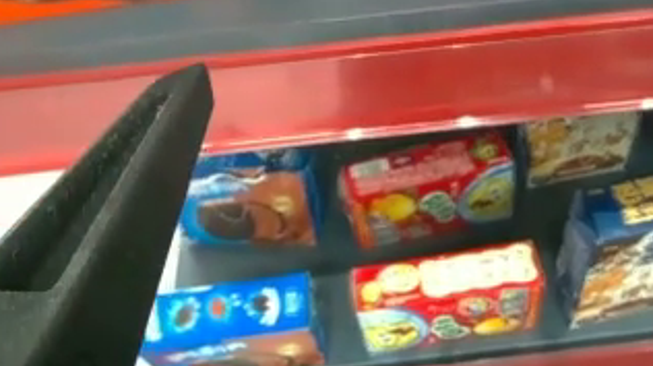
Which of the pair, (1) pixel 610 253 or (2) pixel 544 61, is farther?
(1) pixel 610 253

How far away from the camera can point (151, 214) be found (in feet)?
0.343

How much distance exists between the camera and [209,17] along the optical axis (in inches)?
10.34

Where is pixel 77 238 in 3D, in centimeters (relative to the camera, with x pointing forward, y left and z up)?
(9.2, 3.1, -0.7)

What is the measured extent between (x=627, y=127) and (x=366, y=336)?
0.298m

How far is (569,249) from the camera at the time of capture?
52.5cm

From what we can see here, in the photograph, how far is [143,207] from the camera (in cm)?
10.2

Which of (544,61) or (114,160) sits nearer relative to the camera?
(114,160)

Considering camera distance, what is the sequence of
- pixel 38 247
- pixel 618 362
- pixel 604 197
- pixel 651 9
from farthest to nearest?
pixel 618 362 → pixel 604 197 → pixel 651 9 → pixel 38 247

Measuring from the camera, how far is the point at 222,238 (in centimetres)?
66.7

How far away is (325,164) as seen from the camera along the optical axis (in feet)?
2.174

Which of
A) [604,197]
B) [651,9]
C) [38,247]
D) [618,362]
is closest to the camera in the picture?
[38,247]

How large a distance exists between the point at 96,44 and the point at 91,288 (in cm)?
19.8

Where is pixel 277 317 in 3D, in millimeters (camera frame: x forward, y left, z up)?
(536, 34, -101)

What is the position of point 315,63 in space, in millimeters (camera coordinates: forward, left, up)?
(255, 3, 45)

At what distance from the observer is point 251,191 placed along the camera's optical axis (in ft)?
2.003

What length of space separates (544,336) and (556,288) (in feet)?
0.149

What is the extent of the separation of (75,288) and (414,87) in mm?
191

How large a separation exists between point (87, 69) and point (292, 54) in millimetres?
79

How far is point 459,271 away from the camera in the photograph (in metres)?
0.531

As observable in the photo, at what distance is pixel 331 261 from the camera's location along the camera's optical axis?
0.649m

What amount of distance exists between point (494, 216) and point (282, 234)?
199 mm
